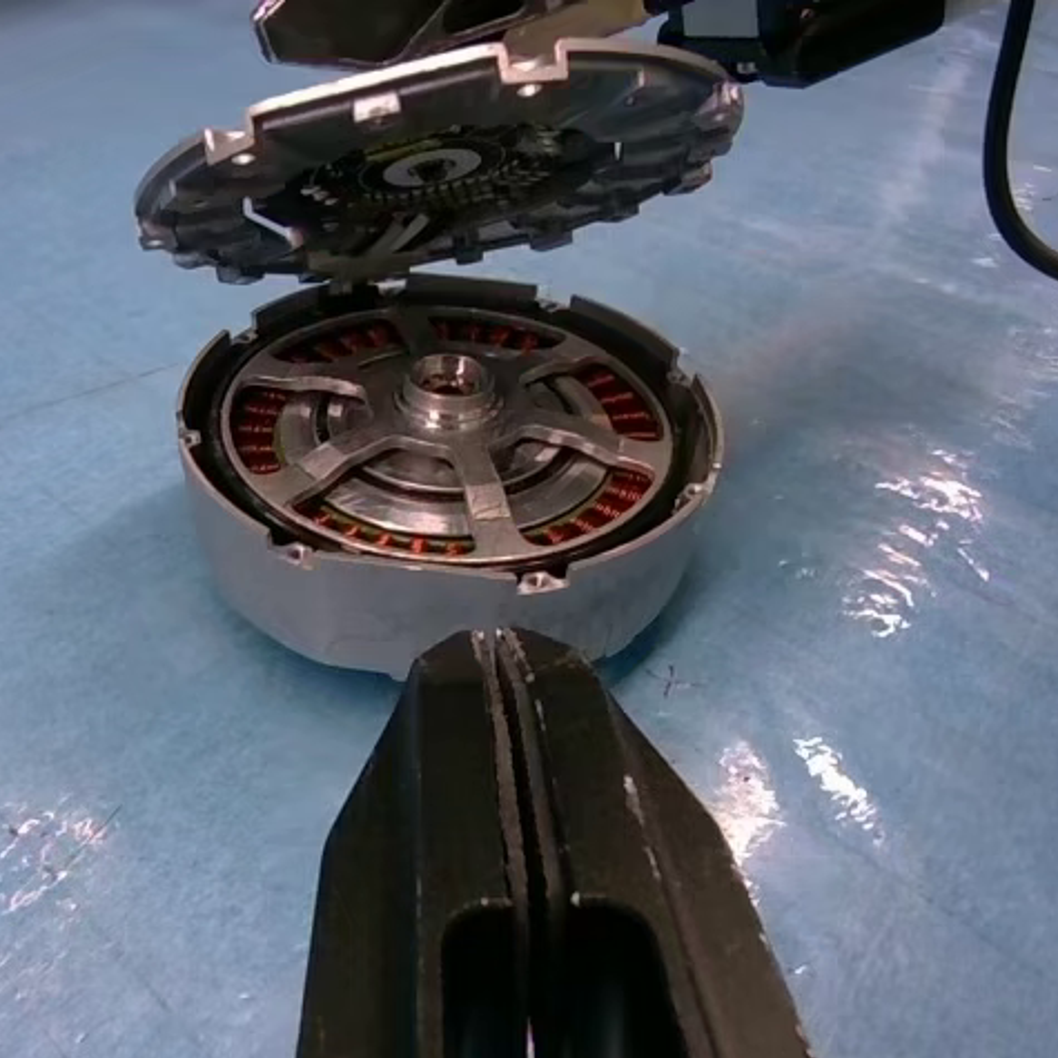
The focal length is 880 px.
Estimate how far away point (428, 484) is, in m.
0.14
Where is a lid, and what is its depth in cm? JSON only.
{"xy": [466, 154], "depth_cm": 11.8}
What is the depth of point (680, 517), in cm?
13.4
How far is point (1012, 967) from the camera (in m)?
0.12
